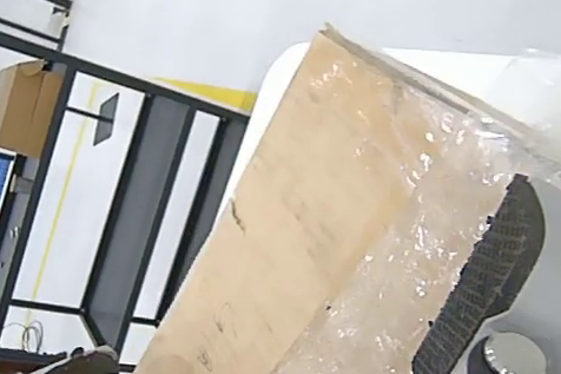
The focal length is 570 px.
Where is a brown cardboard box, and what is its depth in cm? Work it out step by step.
Location: (27, 92)
Edge pixels: (10, 149), (36, 61)
Apparent span = sqrt((36 - 10)^2 + (149 - 61)^2) = 92 px
Real span: about 21.4 cm
Depth = focal length * real span / apparent span = 570 * 21.4 / 92 = 132.6 cm
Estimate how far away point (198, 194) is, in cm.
174.0
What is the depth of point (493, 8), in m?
1.07
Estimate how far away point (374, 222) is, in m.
0.19
